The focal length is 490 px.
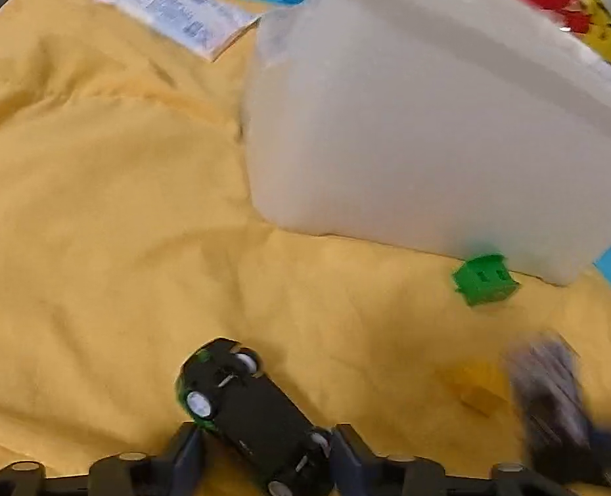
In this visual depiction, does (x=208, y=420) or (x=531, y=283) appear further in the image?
(x=531, y=283)

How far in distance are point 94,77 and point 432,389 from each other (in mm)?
258

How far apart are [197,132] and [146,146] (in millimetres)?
37

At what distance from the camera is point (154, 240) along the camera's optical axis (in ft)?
0.664

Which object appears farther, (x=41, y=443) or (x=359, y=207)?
(x=359, y=207)

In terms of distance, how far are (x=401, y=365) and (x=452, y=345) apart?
0.125 ft

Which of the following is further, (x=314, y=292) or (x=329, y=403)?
(x=314, y=292)

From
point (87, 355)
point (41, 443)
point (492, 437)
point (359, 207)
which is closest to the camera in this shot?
point (41, 443)

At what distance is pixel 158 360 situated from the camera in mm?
167

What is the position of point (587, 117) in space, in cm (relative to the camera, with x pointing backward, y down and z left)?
(-20.2, -6.7, -13.5)

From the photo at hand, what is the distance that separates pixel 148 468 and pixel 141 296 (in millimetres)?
98

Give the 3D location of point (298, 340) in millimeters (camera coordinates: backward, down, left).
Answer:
(-200, 38, 3)

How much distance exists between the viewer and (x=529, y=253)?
0.942ft

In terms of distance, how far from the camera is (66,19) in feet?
0.949

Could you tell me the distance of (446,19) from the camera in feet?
0.534

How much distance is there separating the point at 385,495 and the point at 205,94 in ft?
0.898

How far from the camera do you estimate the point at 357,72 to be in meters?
0.185

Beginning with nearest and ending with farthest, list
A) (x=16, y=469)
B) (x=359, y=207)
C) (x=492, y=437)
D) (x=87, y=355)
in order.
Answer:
(x=16, y=469) < (x=87, y=355) < (x=492, y=437) < (x=359, y=207)

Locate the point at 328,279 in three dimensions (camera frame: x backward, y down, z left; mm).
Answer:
(-232, 15, -11)

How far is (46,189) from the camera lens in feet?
0.656

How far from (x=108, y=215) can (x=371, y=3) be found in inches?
5.48

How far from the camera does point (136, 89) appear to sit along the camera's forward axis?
0.275m

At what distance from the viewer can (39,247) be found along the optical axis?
17.9 cm
